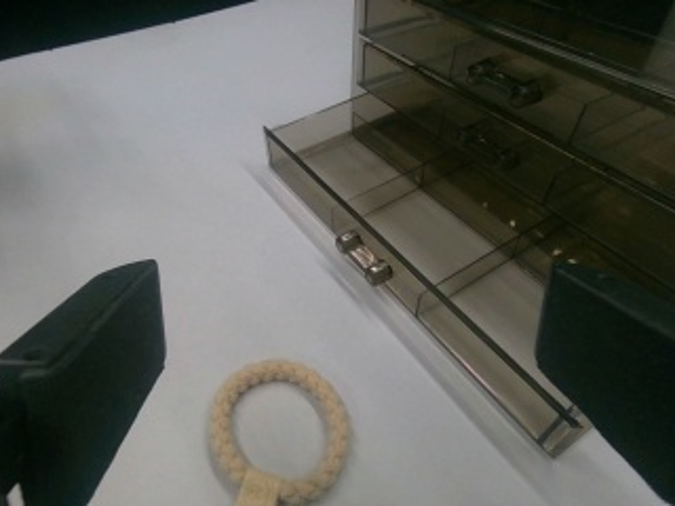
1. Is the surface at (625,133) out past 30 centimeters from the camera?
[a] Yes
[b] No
b
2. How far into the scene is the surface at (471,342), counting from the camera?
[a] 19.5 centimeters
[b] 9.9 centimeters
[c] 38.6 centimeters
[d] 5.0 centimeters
a
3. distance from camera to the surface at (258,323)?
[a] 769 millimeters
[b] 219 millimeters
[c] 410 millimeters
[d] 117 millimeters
b
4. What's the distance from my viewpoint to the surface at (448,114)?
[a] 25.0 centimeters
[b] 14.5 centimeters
a
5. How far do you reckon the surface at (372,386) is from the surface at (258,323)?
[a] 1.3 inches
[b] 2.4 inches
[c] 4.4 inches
b
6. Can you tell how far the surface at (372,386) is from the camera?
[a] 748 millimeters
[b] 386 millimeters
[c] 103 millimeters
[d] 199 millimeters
d
